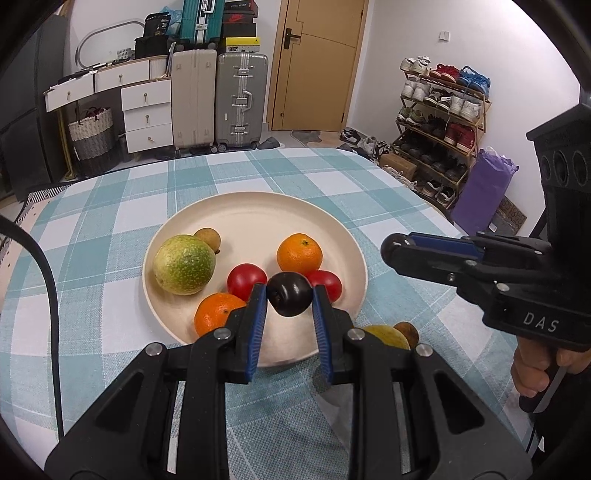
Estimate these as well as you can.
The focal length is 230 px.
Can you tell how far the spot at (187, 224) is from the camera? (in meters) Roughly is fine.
About 0.26m.

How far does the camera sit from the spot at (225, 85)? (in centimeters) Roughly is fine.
About 143cm.

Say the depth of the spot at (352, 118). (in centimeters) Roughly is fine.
About 271cm.

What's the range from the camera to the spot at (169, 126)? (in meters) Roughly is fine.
About 1.49m.

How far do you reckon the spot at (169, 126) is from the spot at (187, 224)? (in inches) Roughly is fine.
About 67in.

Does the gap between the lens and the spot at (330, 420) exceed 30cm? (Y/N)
N.

